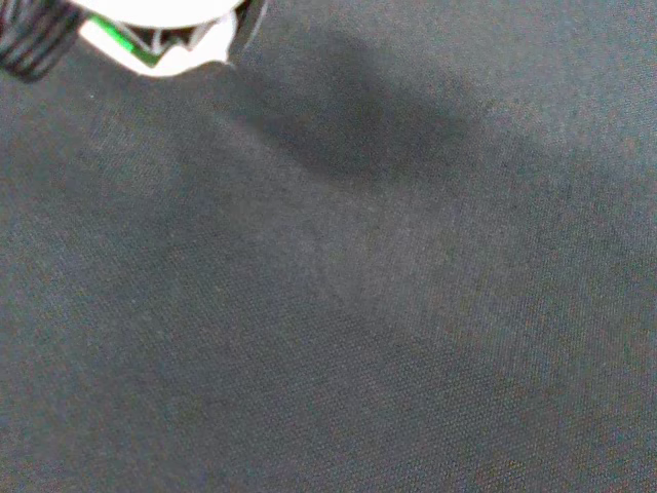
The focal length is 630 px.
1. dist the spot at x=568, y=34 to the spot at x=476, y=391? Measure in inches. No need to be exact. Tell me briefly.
roughly 4 inches
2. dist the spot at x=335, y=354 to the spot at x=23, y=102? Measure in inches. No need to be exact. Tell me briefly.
roughly 4 inches
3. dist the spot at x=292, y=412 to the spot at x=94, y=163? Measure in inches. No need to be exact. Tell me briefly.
roughly 3 inches
